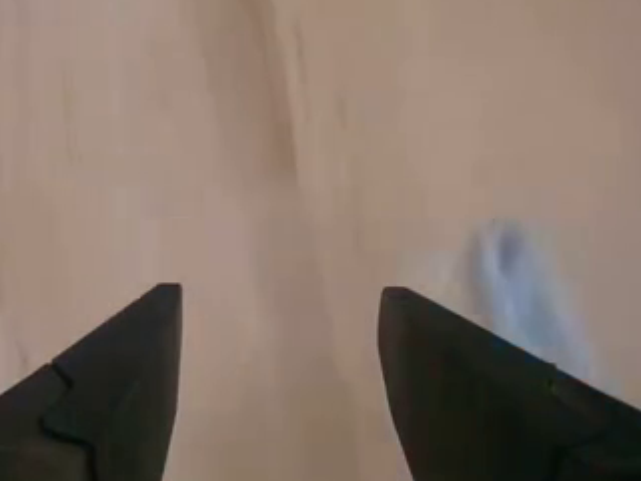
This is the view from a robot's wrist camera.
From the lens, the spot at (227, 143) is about 19.0cm away.
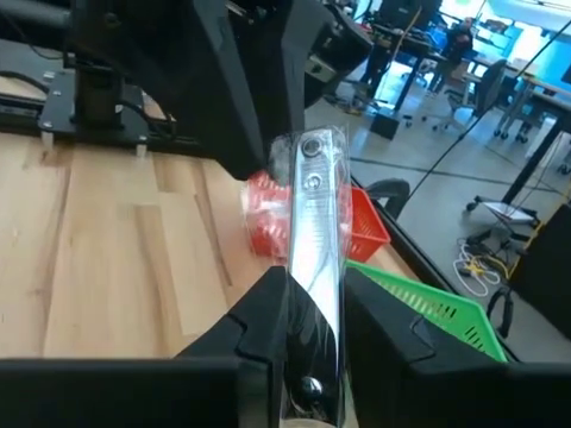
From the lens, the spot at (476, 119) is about 497.8cm away.
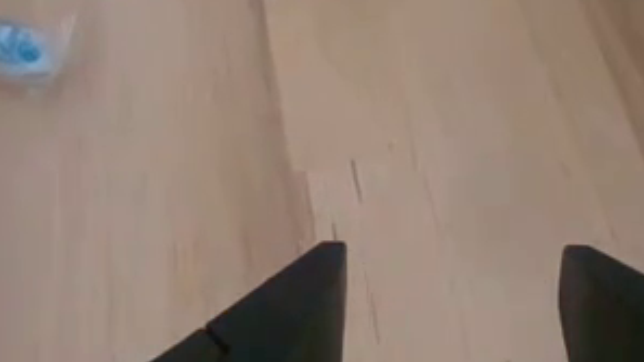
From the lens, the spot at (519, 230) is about 21.2cm away.
